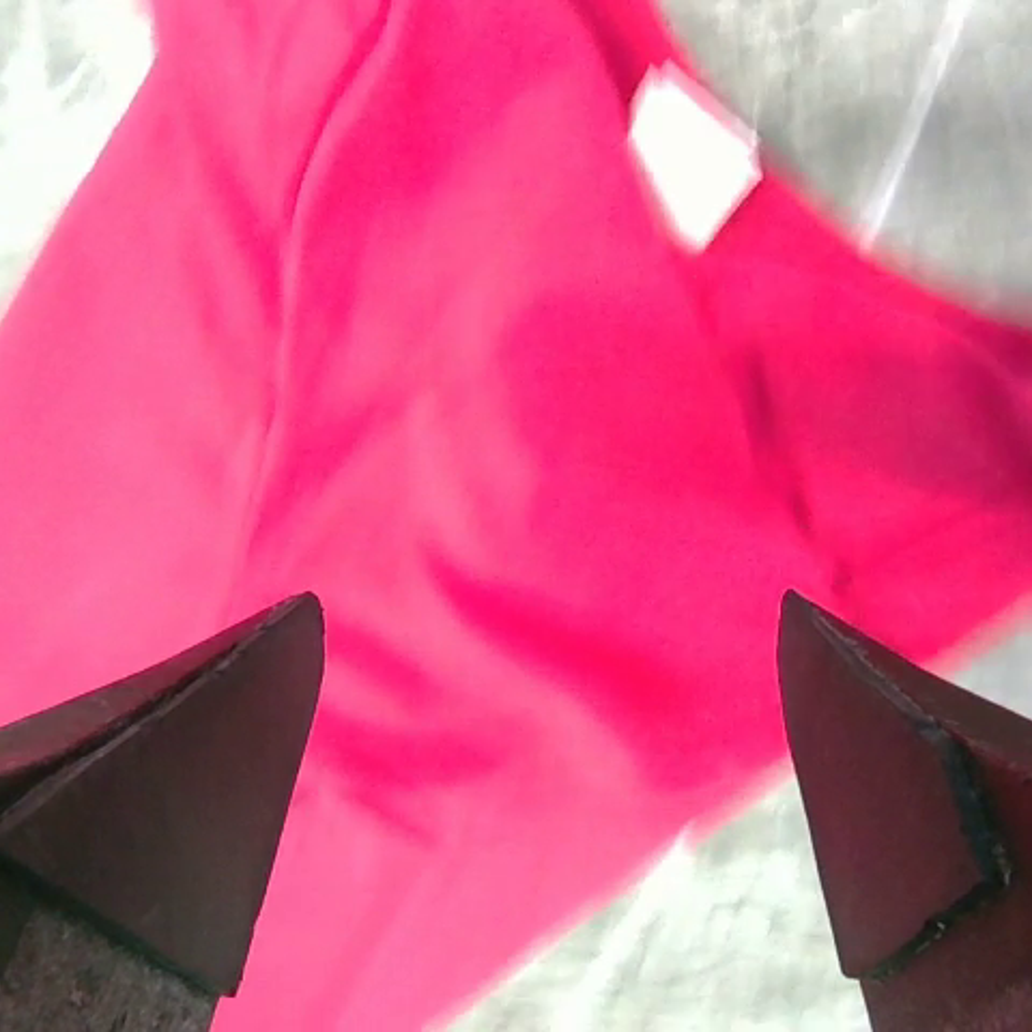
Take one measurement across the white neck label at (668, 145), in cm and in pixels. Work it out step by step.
Physical span ≈ 2.9 cm
Edges: (632, 113), (737, 205)
Span in pixels = sqrt((737 - 632)^2 + (205 - 113)^2) = 140 px
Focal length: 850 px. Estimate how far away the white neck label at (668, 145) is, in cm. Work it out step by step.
Distance from the camera = focal length * physical span / span in pixels = 850 * 2.9 / 140 = 17.6 cm
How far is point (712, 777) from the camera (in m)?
0.232
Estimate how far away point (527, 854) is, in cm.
25.5
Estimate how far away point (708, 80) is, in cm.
17.5
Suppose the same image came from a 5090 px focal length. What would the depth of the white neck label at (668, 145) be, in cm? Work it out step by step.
Distance from the camera = focal length * physical span / span in pixels = 5090 * 2.9 / 140 = 105.4 cm
